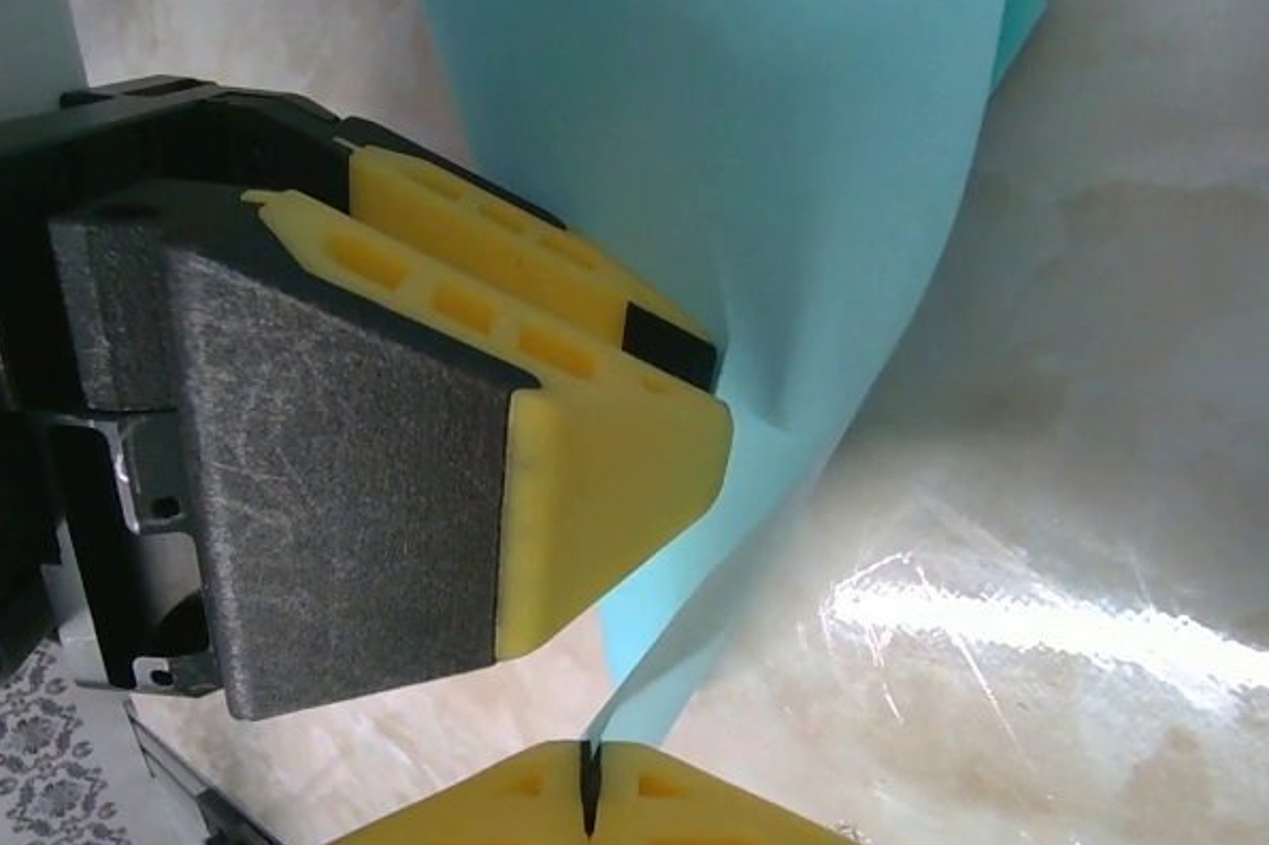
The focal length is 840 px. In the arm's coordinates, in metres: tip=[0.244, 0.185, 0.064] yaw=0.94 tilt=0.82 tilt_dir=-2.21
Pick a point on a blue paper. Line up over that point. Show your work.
Blue paper: at (754, 122)
Spot straight below the gripper: (859, 594)
Gap right in the image ~ -0.025 m
Gap up in the image ~ 0.066 m
Image right, in the arm's axes = (cos(yaw), sin(yaw)) = (cos(0.94), sin(0.94)) = (0.590, 0.808)
Image up, in the arm's axes = (-sin(yaw), cos(yaw)) = (-0.808, 0.590)
Move = gap right * image right + gap up * image up = -0.025 * (0.590, 0.808) + 0.066 * (-0.808, 0.590) = (-0.068, 0.019) m
Goal = tip + move = (0.244, 0.185) + (-0.068, 0.019) = (0.176, 0.204) m
Length of the move = sqrt((-0.068)**2 + 0.019**2) = 0.071 m
Lined up before moving (within 0.02 m)? 0.071 >= 0.02, so no
